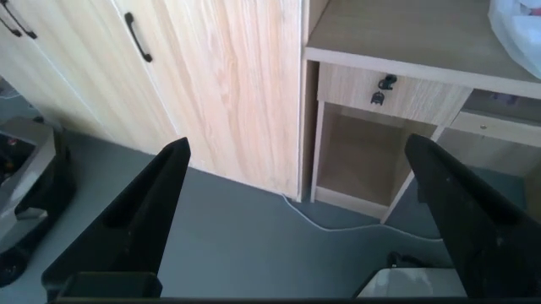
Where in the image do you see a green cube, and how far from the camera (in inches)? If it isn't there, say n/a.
n/a
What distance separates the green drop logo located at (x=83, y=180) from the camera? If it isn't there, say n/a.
n/a
which one closer to camera, the cabinet located at (x=228, y=93) or point (x=60, y=232)? If it isn't there, say n/a.
That's the cabinet located at (x=228, y=93).
